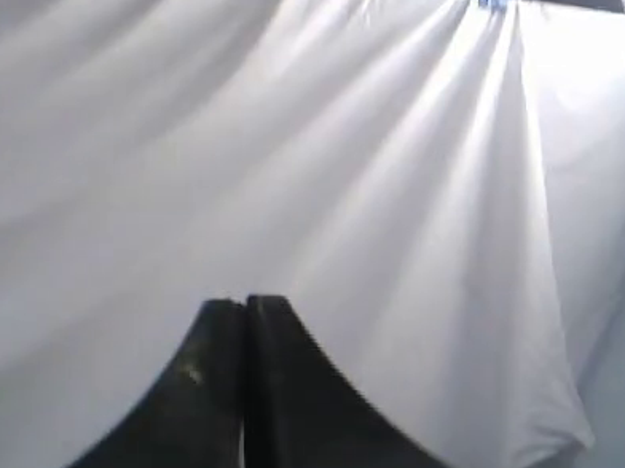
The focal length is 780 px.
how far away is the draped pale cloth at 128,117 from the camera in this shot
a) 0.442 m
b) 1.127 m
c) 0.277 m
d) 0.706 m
b
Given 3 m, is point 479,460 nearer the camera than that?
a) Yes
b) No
a
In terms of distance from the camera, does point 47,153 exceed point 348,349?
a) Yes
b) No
b
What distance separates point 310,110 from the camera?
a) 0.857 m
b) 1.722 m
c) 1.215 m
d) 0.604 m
c
